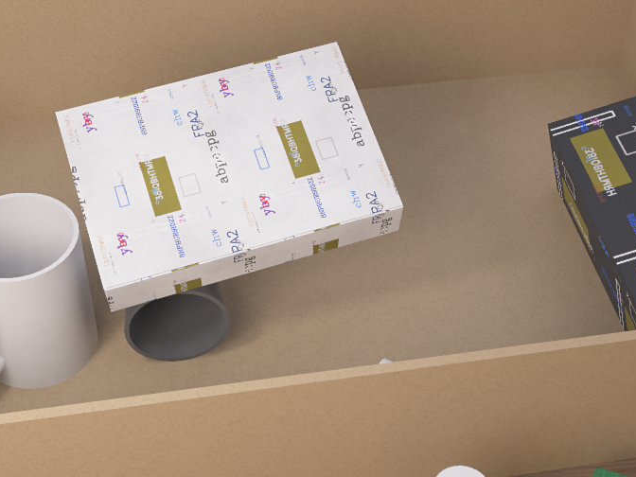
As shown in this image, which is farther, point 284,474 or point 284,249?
point 284,249

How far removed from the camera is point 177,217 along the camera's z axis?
0.721 meters

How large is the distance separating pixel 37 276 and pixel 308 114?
0.651 feet

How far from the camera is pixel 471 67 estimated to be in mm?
1001

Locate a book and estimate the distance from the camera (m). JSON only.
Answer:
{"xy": [227, 174], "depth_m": 0.736}

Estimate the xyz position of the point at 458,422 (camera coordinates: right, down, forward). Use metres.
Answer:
(0.081, 0.106, 0.675)

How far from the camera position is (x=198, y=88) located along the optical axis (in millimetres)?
763

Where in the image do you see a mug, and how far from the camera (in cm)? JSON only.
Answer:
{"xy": [26, 310], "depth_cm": 71.4}

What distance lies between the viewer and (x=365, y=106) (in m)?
0.980

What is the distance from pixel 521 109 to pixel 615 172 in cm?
18.3

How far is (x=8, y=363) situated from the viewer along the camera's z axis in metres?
0.749

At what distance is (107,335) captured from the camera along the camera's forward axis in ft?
2.620

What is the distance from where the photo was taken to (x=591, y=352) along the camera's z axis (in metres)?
0.650

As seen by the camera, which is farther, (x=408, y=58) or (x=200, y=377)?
(x=408, y=58)

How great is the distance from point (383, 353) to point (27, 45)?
14.57 inches

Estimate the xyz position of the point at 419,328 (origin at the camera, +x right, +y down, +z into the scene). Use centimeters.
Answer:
(7.0, 6.2, 80.7)

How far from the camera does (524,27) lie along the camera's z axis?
3.219 feet

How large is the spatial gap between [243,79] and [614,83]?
15.33 inches

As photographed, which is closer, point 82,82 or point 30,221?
point 30,221
